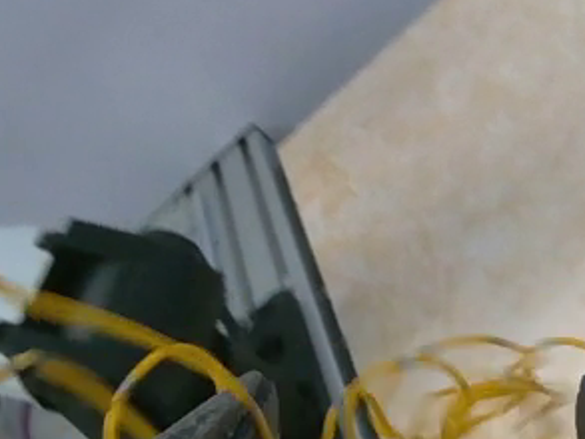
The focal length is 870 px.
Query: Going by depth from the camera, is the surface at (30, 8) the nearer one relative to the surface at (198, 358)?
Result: no
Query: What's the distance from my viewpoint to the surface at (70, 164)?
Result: 70.7 centimetres
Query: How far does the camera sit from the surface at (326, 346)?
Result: 48.2 centimetres
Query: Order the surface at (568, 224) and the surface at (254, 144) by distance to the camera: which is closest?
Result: the surface at (568, 224)
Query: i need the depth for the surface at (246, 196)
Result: 65.3 centimetres
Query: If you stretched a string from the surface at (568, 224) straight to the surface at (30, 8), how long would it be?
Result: 41.5 centimetres
